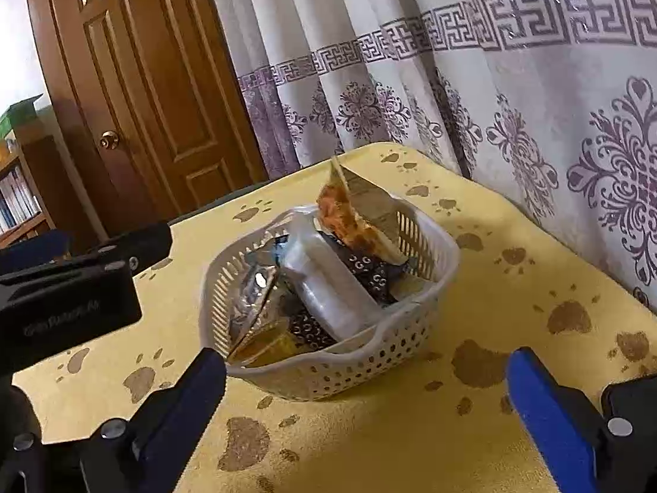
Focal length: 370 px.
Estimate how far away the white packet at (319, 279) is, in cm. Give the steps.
True size ≈ 3.2 cm
Opposite edges: (298, 296), (343, 262)
Size in pixels = √((343 - 298)² + (296 - 262)²) = 56 px
Distance = focal length × true size / size in pixels = 370 × 3.2 / 56 = 21.1 cm
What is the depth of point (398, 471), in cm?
17.7
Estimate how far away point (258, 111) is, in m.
0.999
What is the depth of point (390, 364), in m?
0.223
